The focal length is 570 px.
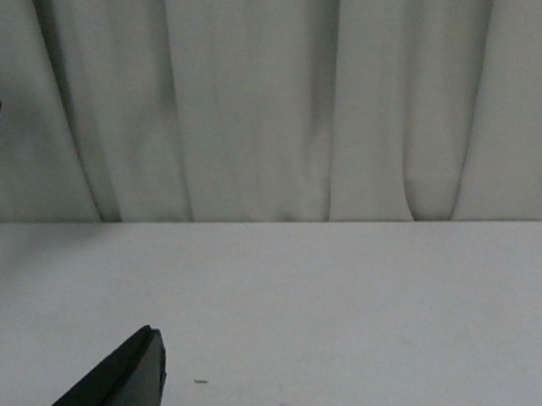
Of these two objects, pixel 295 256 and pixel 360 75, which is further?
pixel 295 256

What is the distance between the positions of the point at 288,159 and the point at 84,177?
0.695 feet

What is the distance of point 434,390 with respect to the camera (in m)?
0.402

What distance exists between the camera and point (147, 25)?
0.502m

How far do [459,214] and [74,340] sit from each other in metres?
0.381

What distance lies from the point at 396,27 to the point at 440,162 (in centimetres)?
15.4

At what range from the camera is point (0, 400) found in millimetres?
428

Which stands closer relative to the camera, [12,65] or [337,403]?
[337,403]

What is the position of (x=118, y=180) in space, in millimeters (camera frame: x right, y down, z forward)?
(-151, -23, 589)

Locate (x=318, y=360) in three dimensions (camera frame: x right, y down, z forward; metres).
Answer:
(0.037, 0.121, 0.437)

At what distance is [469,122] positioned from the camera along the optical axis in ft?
1.694

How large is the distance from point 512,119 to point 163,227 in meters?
0.362

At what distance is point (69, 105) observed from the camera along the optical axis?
56.4 cm

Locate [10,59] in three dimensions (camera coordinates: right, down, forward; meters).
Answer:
(-0.225, -0.125, 0.517)

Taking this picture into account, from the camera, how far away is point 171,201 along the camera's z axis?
1.984ft

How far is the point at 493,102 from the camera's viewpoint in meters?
0.481

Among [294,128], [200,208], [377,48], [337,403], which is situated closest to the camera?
[337,403]

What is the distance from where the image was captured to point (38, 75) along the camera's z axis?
526 mm

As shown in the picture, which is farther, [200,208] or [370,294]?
[200,208]

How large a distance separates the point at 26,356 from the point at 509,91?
449 millimetres

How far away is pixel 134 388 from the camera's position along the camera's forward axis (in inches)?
3.63

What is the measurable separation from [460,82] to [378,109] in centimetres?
7.8

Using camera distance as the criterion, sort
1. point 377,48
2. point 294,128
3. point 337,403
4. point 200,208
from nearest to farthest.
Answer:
point 337,403 → point 377,48 → point 294,128 → point 200,208
